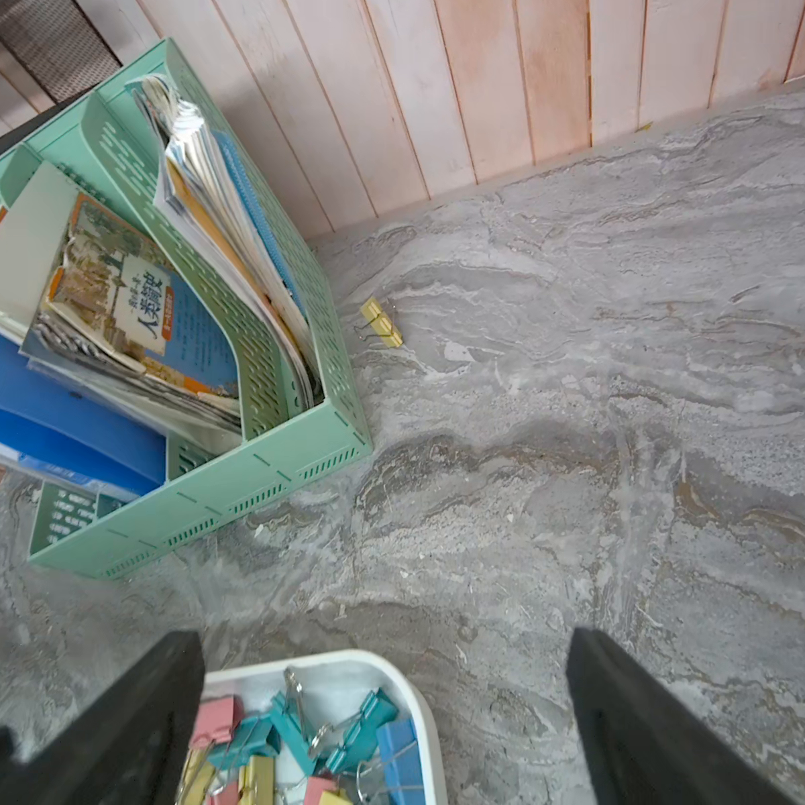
Relative to the gripper's fingertips, the pink binder clip at (219,716) is positioned 0.129 metres to the left, 0.267 metres down and 0.141 metres forward.
Relative to the gripper's fingertips, the blue clip at (255,739) is positioned 0.098 metres to the left, 0.267 metres down and 0.126 metres forward.
Relative to the gripper's fingertips, the file organizer at (94,138) is positioned 0.232 metres to the left, 0.099 metres up and 0.332 metres forward.
The side of the gripper that the yellow clip at (371,308) is on is the left.
Depth-wise, along the approach, the yellow clip at (371,308) lies in front of the fingers by 0.381 metres.
